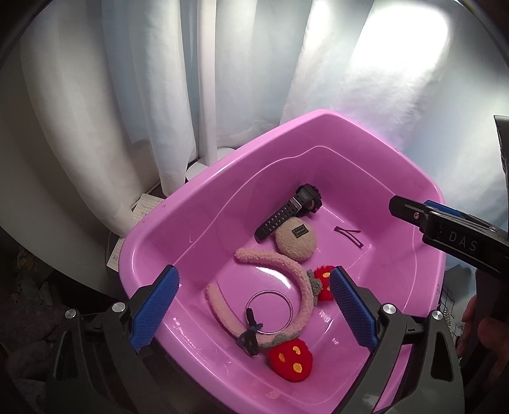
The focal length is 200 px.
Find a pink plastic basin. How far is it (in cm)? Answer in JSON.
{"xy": [153, 242], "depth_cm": 14.1}
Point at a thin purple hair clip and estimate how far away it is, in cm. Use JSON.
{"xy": [348, 236], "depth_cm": 34.9}
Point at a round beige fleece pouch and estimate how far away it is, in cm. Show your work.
Location: (296, 244)
Edge pixels: (282, 254), (310, 226)
Apparent size = √((310 − 282)² + (254 − 226)²) = 40 px
Actual size ≈ 6.5 cm
Depth = focal length × actual size ÷ apparent size = 200 × 6.5 ÷ 40 = 32.5 cm
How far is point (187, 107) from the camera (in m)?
0.272
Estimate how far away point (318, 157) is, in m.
0.322
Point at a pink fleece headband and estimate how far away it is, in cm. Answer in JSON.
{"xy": [300, 274], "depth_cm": 27.7}
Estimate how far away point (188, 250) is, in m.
0.193
